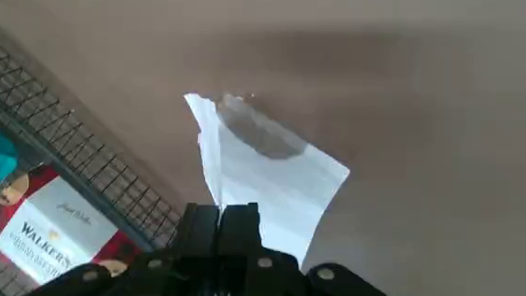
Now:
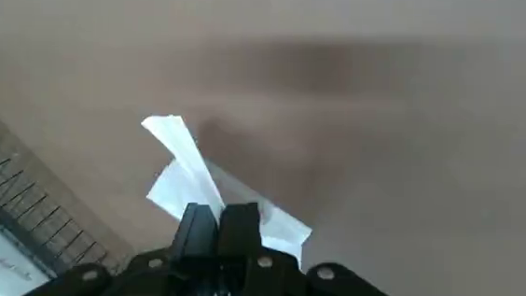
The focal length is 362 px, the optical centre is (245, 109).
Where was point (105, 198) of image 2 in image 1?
[159, 148]
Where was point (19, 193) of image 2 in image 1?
[77, 145]
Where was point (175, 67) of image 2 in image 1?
[231, 19]
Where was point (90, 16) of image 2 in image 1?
out of view
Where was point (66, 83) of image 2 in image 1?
[125, 38]
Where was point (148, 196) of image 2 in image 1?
[201, 144]
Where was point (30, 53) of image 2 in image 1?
[92, 10]
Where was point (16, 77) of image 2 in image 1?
[77, 34]
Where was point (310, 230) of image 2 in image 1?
[353, 172]
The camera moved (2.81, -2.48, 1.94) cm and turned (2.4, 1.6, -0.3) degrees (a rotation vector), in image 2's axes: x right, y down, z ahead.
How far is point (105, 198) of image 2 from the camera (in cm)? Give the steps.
Same point in image 1: (159, 148)
Lens distortion: small
Corrected for the turn = (159, 148) rotated by (-2.4, -1.6, 0.3) degrees = (148, 163)
Disparity in x = 148 − 105 = 43 px
Pixels from centre = 148 − 245 = -97 px
Depth = (focal length × move right − pixels from centre × move ahead) / disparity = (362 × 2.81 − (-97) × 1.94) / 43 = (1017.22 − (-188.18)) / 43 = 1205.4 / 43 = 28.0 cm
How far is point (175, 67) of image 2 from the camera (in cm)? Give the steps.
Same point in image 1: (231, 19)
Lens distortion: small
Corrected for the turn = (231, 19) rotated by (-2.4, -1.6, 0.3) degrees = (221, 35)
Disparity in x = 221 − 175 = 46 px
Pixels from centre = 221 − 245 = -24 px
Depth = (focal length × move right − pixels from centre × move ahead) / disparity = (362 × 2.81 − (-24) × 1.94) / 46 = (1017.22 − (-46.56)) / 46 = 1063.78 / 46 = 23.1 cm
